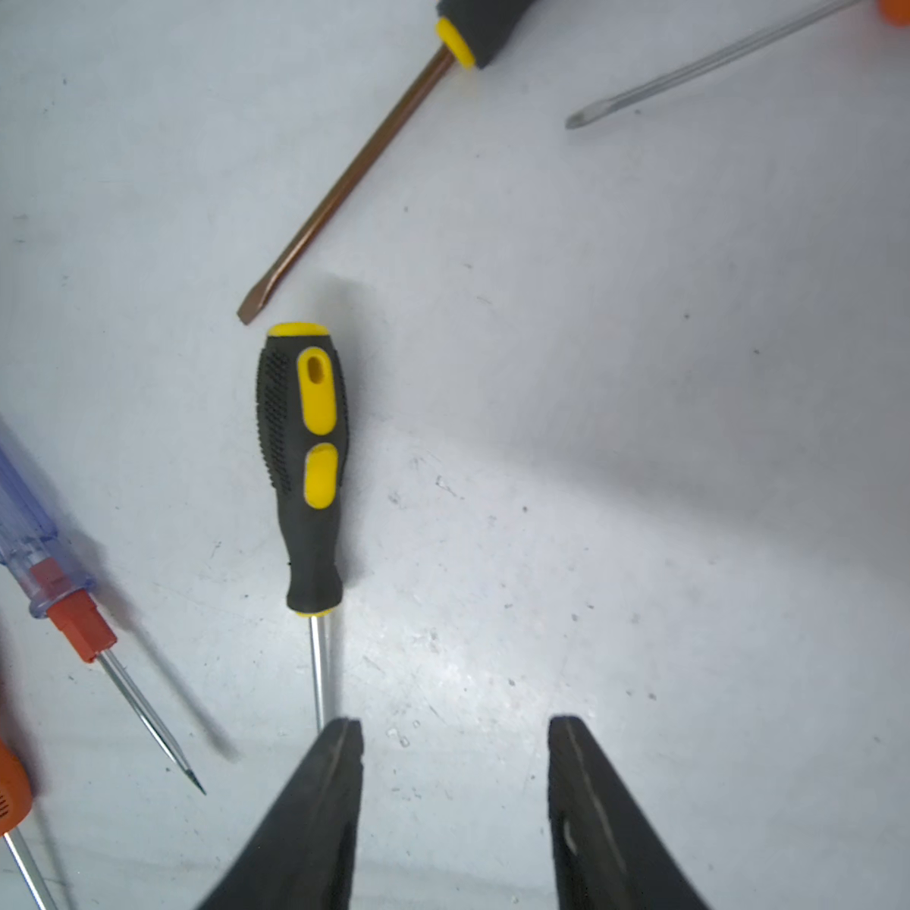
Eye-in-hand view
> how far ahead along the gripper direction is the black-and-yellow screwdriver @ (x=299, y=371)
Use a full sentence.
In the pointing direction, the distance still to close between the jaws and the black-and-yellow screwdriver @ (x=299, y=371) is 0.075 m.
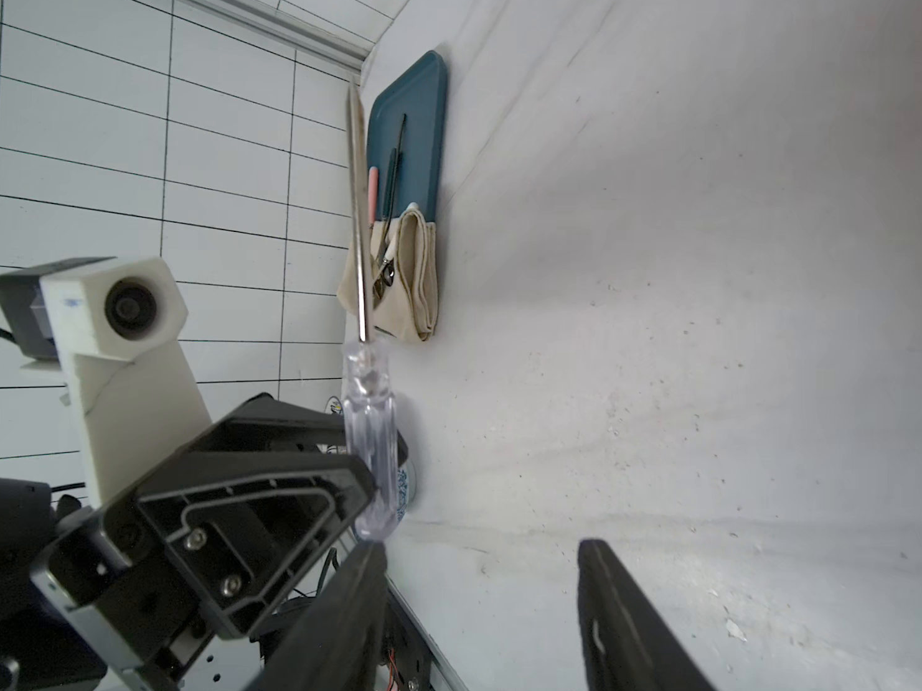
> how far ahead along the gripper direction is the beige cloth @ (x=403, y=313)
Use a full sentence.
In the pointing direction, the distance still to close between the jaws and the beige cloth @ (x=403, y=313) is 0.383 m.
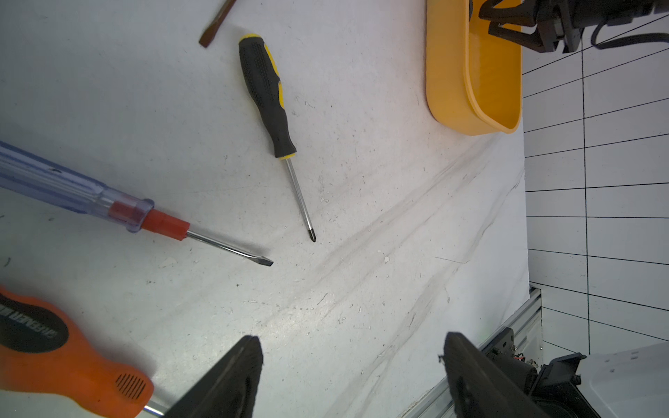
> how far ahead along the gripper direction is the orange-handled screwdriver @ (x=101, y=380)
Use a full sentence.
In the pointing direction, the distance still to close between the jaws and the orange-handled screwdriver @ (x=101, y=380) is 0.011 m.
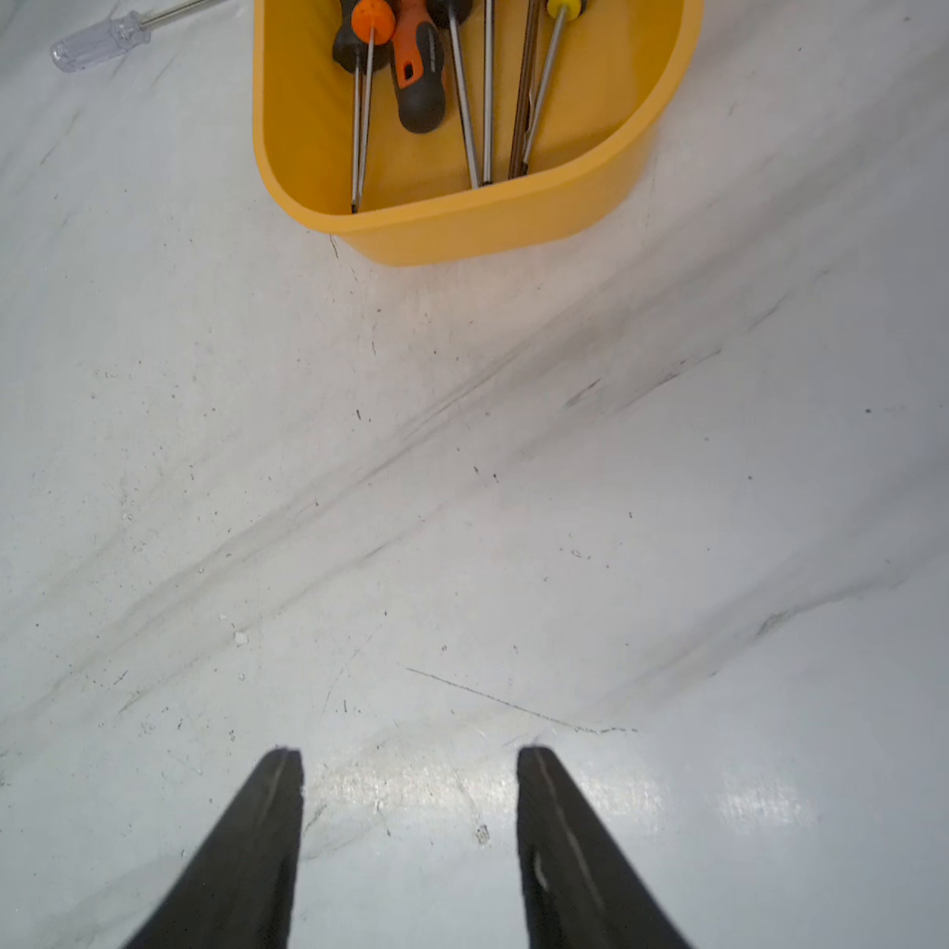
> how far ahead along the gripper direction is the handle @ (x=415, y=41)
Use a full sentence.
In the pointing direction, the distance still to close between the jaws and the handle @ (x=415, y=41) is 0.231 m.
